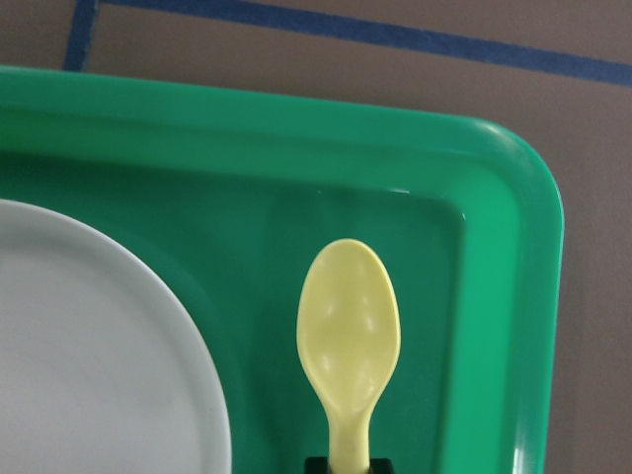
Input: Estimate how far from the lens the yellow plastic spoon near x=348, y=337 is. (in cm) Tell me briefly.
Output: Approximately 16.0 centimetres.
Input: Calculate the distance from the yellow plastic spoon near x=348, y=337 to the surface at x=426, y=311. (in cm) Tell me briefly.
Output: Roughly 4.4 centimetres in a straight line.
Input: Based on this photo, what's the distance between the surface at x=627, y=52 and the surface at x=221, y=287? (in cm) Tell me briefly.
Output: Looks like 20.5 centimetres.
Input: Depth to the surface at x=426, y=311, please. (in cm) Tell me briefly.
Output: Approximately 18.8 centimetres.
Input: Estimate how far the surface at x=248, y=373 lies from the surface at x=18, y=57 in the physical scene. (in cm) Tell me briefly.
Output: About 16.0 centimetres apart.
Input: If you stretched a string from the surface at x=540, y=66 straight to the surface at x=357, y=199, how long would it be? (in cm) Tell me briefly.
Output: ~10.2 centimetres
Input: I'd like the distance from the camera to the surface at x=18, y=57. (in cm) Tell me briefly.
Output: Looks like 18.8 centimetres.
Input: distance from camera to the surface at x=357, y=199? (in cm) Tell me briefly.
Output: Maybe 18.7 centimetres.
